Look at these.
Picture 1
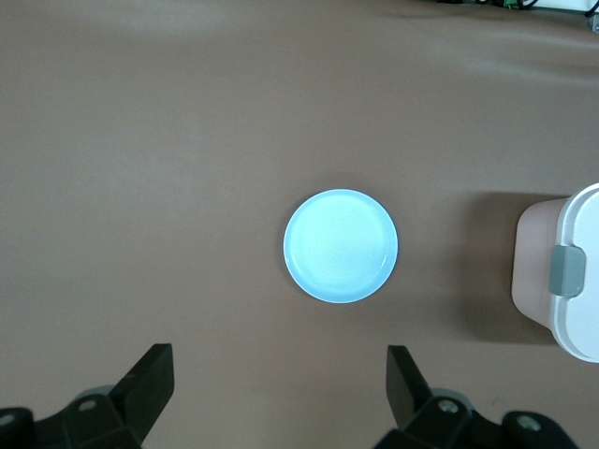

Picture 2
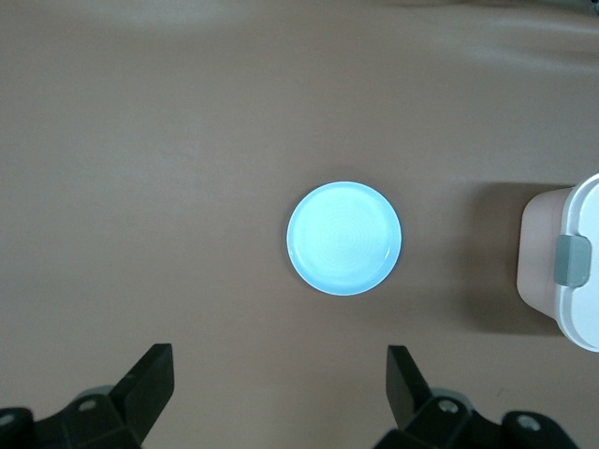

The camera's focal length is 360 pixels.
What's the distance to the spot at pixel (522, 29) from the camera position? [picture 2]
0.596 meters
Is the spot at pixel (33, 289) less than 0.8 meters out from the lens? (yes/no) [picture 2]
yes
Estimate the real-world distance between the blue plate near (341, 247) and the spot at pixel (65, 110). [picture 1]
0.505 meters
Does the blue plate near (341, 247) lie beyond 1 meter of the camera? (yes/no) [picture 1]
no
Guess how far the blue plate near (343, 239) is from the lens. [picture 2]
0.604 meters
